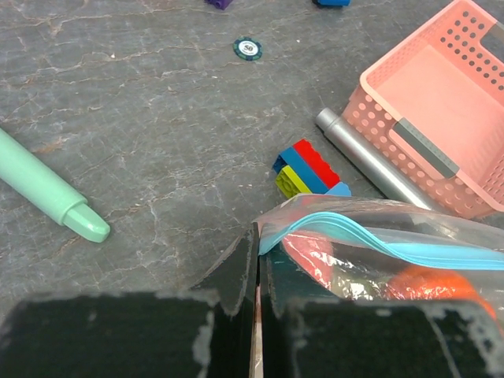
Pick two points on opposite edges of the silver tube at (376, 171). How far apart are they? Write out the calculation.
Physical size ≈ 3.1 cm
Endpoints: (369, 179), (387, 159)
Size in pixels = √((387 - 369)² + (179 - 159)²) = 27 px
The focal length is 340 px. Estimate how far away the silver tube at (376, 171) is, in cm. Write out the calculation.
Distance = focal length · physical size / size in pixels = 340 · 3.1 / 27 = 39.0 cm
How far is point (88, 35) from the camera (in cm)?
41.1
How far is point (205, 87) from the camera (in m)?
0.42
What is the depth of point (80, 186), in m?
0.33
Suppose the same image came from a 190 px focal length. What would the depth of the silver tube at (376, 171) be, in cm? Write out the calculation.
Distance = focal length · physical size / size in pixels = 190 · 3.1 / 27 = 21.8 cm
